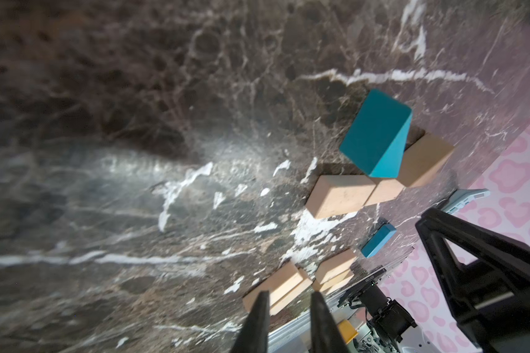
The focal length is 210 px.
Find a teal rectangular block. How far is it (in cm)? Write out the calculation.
Pixel: (372, 145)
Edges: (353, 122), (404, 149)
Apparent span = √((404 − 353)² + (149 − 122)²) = 58 px
Physical span ≈ 3.4 cm
Depth = focal length × physical span ÷ apparent span = 210 × 3.4 ÷ 58 = 12.3 cm
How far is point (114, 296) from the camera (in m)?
0.114
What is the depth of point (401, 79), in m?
0.135
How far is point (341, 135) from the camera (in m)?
0.136
